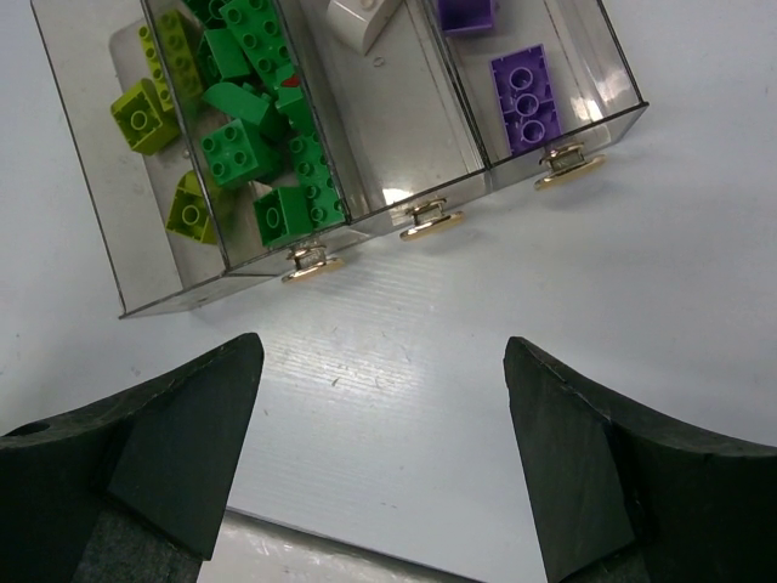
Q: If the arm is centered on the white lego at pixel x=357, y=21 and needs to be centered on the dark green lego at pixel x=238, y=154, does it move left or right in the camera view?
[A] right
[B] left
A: B
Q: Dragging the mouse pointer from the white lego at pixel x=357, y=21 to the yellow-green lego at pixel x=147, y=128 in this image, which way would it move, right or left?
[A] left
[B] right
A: A
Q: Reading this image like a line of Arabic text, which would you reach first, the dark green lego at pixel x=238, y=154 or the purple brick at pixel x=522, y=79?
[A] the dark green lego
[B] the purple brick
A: B
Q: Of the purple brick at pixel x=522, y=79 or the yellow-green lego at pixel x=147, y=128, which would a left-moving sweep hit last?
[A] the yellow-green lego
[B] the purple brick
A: A
